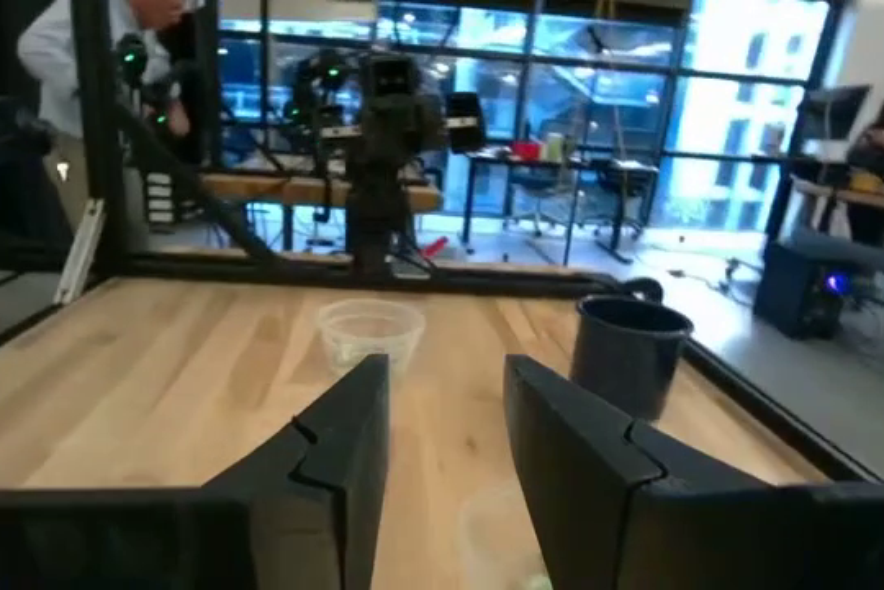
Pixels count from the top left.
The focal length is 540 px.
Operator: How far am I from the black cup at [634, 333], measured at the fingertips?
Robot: around 37.4 cm
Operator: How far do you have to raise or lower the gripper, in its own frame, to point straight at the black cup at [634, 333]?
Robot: down: 13.0 cm
